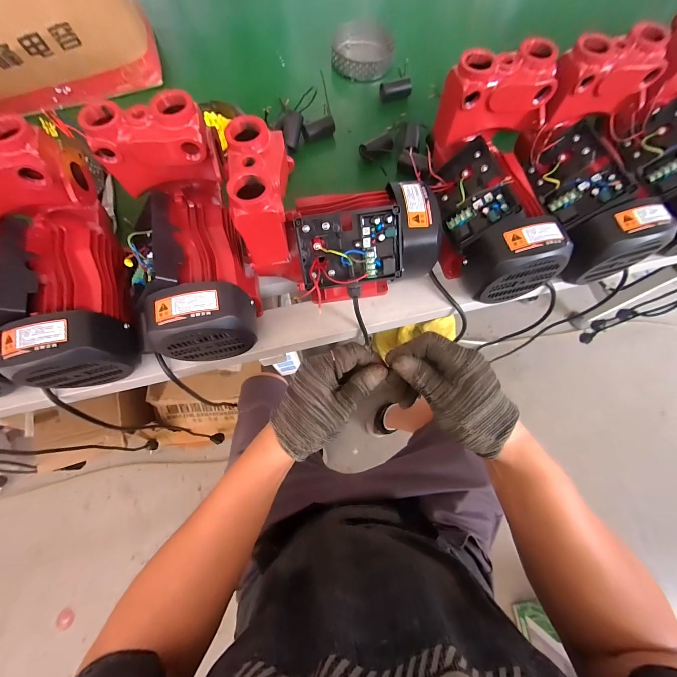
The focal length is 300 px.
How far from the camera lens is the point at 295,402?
0.962 feet

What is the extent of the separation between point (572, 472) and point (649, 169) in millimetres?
1124

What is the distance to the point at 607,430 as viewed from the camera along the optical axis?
3.454ft

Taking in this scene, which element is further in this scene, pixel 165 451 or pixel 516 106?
pixel 165 451

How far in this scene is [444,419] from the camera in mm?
280

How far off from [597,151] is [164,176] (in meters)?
0.556

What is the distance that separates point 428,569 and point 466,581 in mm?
59

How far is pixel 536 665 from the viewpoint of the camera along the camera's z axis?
21.0 centimetres

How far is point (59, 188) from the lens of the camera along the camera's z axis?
1.078 feet

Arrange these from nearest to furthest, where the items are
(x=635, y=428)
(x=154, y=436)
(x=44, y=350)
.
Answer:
(x=44, y=350) < (x=154, y=436) < (x=635, y=428)

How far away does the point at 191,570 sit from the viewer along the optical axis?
274 millimetres

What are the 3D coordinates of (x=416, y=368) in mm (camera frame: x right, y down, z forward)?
(78, 30, 298)

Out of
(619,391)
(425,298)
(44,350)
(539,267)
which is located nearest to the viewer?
(44,350)

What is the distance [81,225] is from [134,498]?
3.297ft

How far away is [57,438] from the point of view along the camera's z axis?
77.7cm

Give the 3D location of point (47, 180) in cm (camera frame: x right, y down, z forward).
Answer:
(-30.4, -16.6, 31.4)

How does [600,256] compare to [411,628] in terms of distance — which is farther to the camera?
[600,256]

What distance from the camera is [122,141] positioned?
30.8 cm

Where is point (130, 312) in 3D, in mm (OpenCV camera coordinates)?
(-273, -34, 393)

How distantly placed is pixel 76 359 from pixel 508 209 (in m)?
0.520

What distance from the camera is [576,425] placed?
3.680 feet

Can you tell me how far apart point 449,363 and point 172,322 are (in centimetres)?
28.8

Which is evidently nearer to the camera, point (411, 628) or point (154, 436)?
point (411, 628)
